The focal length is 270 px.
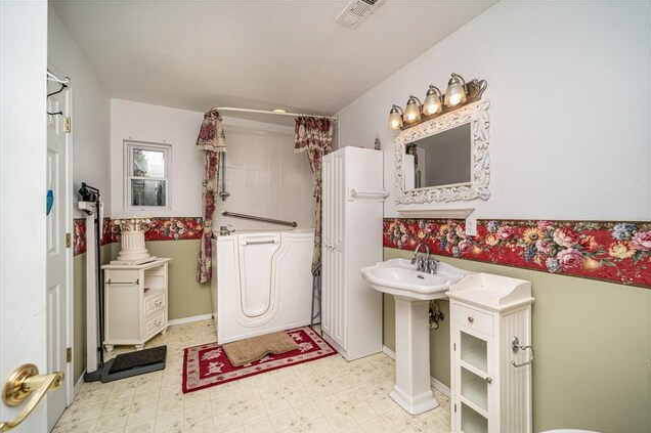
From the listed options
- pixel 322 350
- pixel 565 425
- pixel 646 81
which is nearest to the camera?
pixel 646 81

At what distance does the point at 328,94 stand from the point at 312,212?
5.26 ft

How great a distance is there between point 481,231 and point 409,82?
1286 millimetres

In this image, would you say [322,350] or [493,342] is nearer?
[493,342]

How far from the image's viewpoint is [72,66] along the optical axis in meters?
1.86

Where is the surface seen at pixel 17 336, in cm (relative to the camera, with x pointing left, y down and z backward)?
(56, 22, -49)

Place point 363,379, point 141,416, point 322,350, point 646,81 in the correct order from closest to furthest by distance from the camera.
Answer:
point 646,81
point 141,416
point 363,379
point 322,350

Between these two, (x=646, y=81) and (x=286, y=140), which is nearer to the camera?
(x=646, y=81)

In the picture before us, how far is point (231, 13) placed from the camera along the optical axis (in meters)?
1.59

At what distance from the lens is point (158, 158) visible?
120 inches

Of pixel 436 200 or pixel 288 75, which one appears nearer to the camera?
pixel 436 200

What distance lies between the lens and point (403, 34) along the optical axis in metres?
1.80

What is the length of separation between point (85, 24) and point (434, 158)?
7.95 ft

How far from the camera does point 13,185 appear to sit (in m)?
0.49

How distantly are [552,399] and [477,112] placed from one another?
158 centimetres

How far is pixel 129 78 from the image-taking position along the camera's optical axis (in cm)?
236

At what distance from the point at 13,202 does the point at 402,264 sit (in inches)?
80.8

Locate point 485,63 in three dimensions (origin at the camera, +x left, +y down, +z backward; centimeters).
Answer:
(-95, -91, -161)

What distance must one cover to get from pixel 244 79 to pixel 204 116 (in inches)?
36.1

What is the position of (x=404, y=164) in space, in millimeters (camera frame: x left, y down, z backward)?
(-640, -422, -2184)

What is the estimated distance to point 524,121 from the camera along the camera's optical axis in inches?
56.1

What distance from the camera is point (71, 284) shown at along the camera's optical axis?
174 cm

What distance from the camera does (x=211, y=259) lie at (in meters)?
2.98
